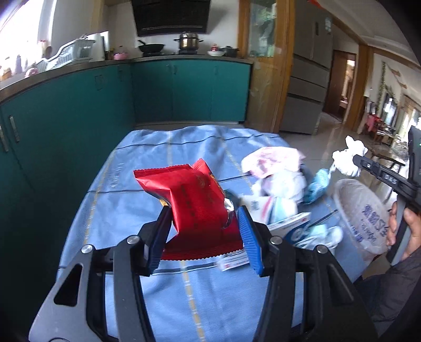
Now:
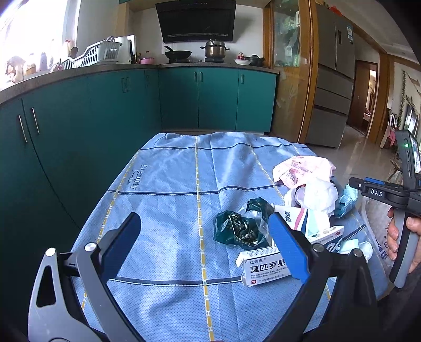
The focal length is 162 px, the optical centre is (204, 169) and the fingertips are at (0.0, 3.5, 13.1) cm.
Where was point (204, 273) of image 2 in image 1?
[183, 261]
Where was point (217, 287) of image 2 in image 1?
[195, 272]
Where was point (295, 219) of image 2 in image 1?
[262, 207]
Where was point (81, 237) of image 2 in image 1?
[71, 238]
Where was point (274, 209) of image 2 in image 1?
[242, 200]
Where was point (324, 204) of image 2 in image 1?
[291, 192]
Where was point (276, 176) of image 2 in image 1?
[246, 167]
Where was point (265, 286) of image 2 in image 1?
[239, 269]
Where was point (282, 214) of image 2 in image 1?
[249, 205]
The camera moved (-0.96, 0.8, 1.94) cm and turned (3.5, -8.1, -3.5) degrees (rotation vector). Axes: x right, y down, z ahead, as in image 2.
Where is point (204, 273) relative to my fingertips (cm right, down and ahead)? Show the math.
Same point in image 1: (183, 261)
Lens distortion: too large to triangulate
Depth ~ 16.2 cm
Right of the camera ~ 0.1 cm
Down from the camera ~ 12.3 cm
Offset = (right, down, depth) - fingertips = (0.1, 12.3, 16.2) - (0.0, 3.5, 13.1) = (0.1, 8.8, 3.1) cm
Is that point where the fingertips would close? no
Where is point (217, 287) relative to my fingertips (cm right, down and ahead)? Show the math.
Same point in image 1: (195, 272)
Lens distortion: too large to triangulate
Depth ~ 14.7 cm
Right of the camera ~ 1.5 cm
Down from the camera ~ 13.3 cm
Offset = (right, down, depth) - fingertips = (1.5, 13.3, 14.7) - (0.0, 3.5, 13.1) = (1.5, 9.8, 1.6) cm
Is that point where the fingertips would close? no
